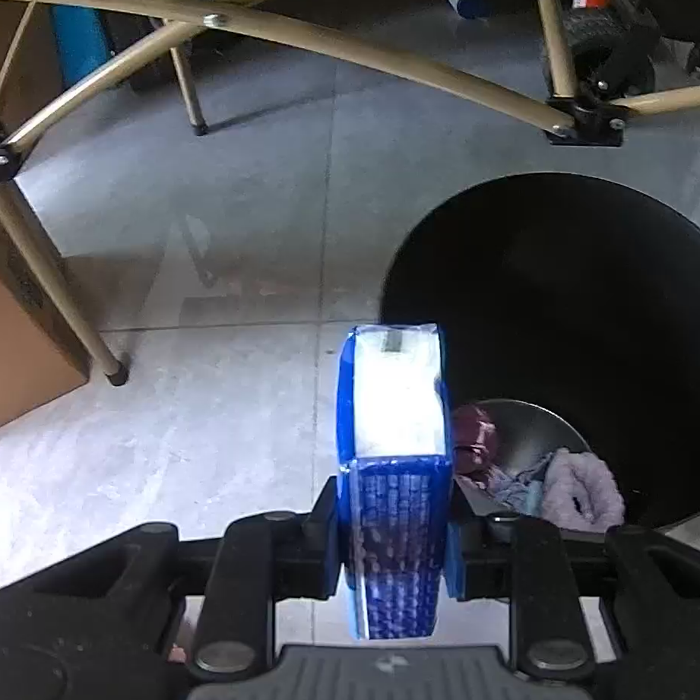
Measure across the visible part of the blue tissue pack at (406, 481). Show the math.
Real size ≈ 2.3 cm
Opposite edges: (336, 482), (451, 481)
Apparent size = √((451 - 336)² + (482 - 481)²) = 115 px
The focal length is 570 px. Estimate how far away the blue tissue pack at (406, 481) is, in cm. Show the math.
Depth = focal length · real size / apparent size = 570 · 2.3 / 115 = 11.4 cm
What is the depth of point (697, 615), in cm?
6.2
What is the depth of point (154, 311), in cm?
61.8
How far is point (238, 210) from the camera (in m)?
0.697
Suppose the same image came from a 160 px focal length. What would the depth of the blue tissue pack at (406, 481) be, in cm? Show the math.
Depth = focal length · real size / apparent size = 160 · 2.3 / 115 = 3.2 cm
